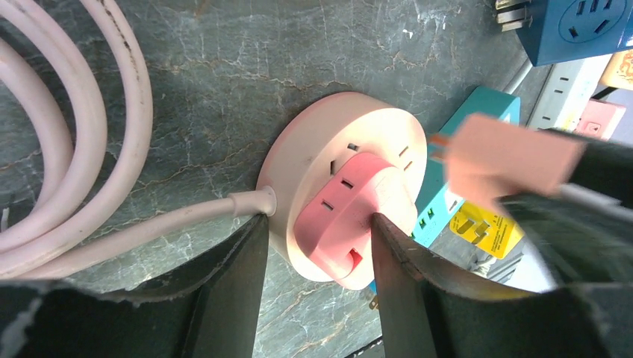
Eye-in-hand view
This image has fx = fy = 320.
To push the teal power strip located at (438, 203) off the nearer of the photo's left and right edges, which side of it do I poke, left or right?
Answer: Left
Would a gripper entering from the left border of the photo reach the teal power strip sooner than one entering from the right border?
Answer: No
